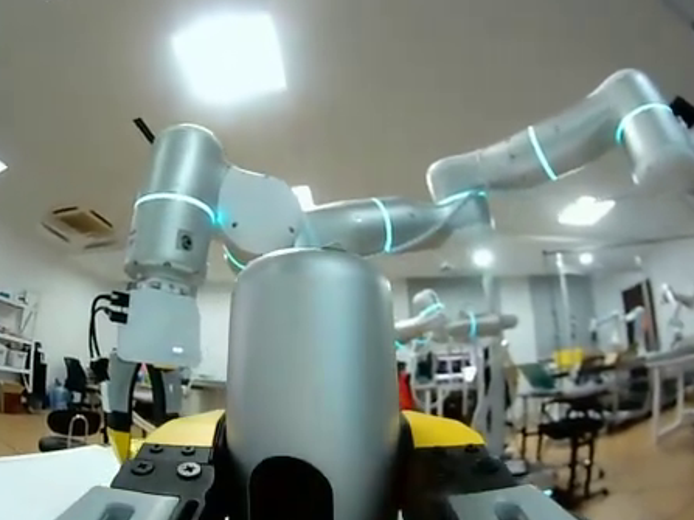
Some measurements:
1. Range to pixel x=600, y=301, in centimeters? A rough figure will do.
About 410 cm from the camera.
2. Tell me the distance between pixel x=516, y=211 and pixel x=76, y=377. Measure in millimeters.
Looks like 6602 mm.
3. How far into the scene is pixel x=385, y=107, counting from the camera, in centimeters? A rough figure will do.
Depth: 217 cm.
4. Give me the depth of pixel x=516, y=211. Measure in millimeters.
The depth is 3494 mm.
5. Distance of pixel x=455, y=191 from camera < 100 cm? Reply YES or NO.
YES
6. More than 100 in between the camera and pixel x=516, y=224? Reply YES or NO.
YES
